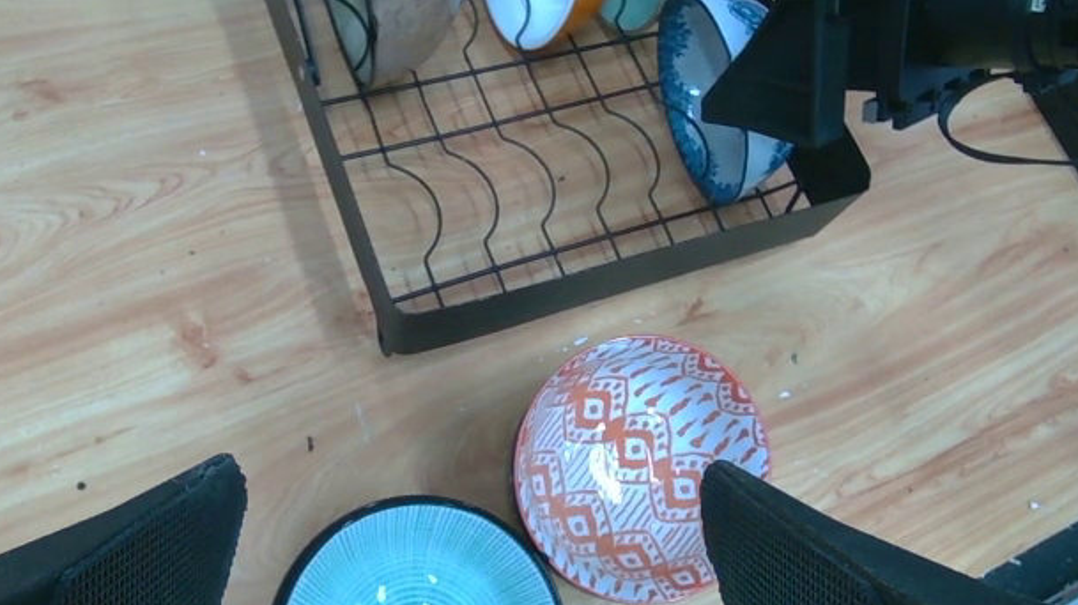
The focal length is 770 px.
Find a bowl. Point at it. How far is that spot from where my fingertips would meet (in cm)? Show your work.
Where the fingertips would meet: pixel (470, 469), depth: about 14.9 cm
Bowl: pixel (639, 411), depth: about 37.2 cm
Ahead = object depth - fingertip depth = 37.2 - 14.9 = 22.3 cm
Right of the fingertips: about 8.1 cm
Down from the fingertips: about 0.0 cm
Distance = sqrt(ahead^2 + right^2 + down^2) = sqrt(22.3^2 + 8.1^2 + 0.0^2) = 23.7 cm
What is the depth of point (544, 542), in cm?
32.5
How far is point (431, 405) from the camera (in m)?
0.41
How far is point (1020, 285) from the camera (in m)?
0.50
